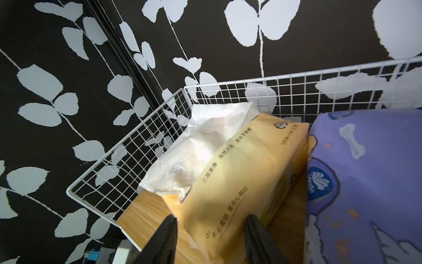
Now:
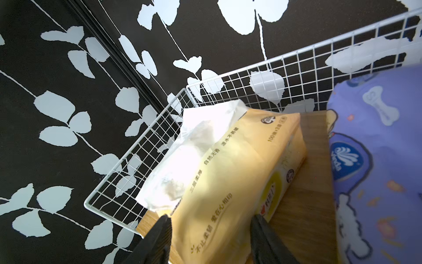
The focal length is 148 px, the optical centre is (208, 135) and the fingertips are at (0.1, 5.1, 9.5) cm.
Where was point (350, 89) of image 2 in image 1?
[330, 121]
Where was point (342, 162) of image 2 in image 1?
[316, 185]
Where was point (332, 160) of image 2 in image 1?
[308, 182]
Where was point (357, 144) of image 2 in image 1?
[330, 171]
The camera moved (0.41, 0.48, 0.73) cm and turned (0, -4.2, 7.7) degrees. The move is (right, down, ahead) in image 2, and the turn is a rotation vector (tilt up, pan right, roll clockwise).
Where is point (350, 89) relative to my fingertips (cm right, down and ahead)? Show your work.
Same point in image 1: (330, 121)
Lens distortion: small, but non-square pixels can throw off triangulation
Estimated depth ≈ 10.0 cm
Right of the camera ≈ 9.6 cm
Down from the camera ≈ -2.9 cm
Offset = (right, down, depth) - fingertips = (9.6, -2.9, 10.0) - (0.1, 5.1, 9.5) = (9.5, -8.0, 0.5) cm
Would closing now pinch that exact spot? no
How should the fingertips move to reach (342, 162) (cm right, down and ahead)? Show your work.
Same point in image 1: (316, 185)
Lens distortion: small
With the camera's turn undone = (316, 185) rotated by (0, 4.2, -7.7) degrees = (340, 171)
Parallax in y = 171 - 162 = 9 px, too small to triangulate
Estimated depth ≈ 8.5 cm
Right of the camera = (x - centre x) · depth / focal length = (342 - 208) · 8.5 / 148 = 7.7 cm
Down from the camera = (y - centre y) · depth / focal length = (162 - 135) · 8.5 / 148 = 1.6 cm
Offset = (right, down, depth) - fingertips = (7.7, 1.6, 8.5) - (0.1, 5.1, 9.5) = (7.6, -3.5, -1.0) cm
Would closing now pinch that exact spot? no
